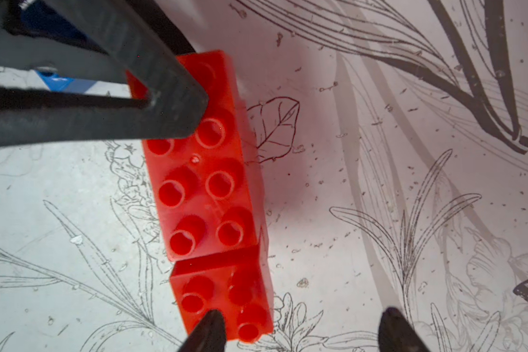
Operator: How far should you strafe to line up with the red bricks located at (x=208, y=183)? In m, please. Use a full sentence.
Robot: Centering the tool tip on the red bricks located at (x=208, y=183) calls for a sideways translation of 0.031 m to the left.
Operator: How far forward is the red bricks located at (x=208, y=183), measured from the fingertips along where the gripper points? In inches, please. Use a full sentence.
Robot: The remaining forward travel before the fingers are even with the red bricks located at (x=208, y=183) is 0.9 in.
